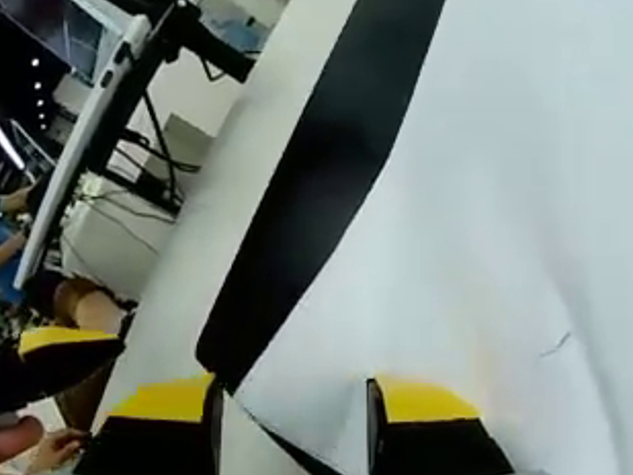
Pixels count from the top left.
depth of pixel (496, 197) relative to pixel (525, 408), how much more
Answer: That's about 3.7 cm.
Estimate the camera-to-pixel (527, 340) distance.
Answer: About 9.6 cm.
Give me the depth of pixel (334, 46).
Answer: 29.5 cm.
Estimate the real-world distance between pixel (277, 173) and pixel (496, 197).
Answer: It comes to 17.0 cm.
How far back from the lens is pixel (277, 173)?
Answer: I'd estimate 27.1 cm.
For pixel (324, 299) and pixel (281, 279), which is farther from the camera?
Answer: Pixel (281, 279) is deeper.
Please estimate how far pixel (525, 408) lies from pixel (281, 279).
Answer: Best guess: 14.1 cm.
